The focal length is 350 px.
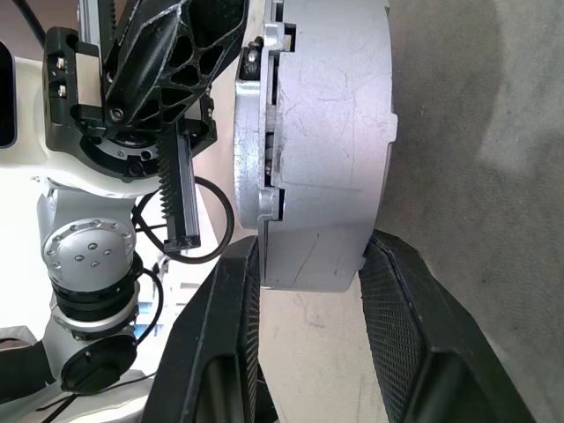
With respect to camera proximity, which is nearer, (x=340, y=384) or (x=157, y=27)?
(x=157, y=27)

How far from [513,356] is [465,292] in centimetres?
1.8

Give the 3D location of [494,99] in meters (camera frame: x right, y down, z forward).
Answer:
(0.057, -0.030, 0.091)

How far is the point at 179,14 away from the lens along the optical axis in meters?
0.08

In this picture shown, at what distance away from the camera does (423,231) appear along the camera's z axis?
0.11 metres

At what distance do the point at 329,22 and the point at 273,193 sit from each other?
1.59 inches

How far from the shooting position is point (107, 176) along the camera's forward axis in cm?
13.5

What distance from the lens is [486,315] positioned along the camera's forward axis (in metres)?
0.09

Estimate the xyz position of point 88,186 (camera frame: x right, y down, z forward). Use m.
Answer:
(-0.073, -0.010, 0.134)

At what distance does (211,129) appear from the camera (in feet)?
0.48

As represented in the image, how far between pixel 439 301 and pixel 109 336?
0.27 meters

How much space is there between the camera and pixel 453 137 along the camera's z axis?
100 millimetres

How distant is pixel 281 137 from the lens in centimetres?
7.9

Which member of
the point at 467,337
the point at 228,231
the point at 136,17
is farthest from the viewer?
the point at 228,231

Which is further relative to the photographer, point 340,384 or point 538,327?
point 340,384

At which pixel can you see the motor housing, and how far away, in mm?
(335, 132), 77 mm

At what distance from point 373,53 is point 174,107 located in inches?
2.40

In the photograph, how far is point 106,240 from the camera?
21.3 cm
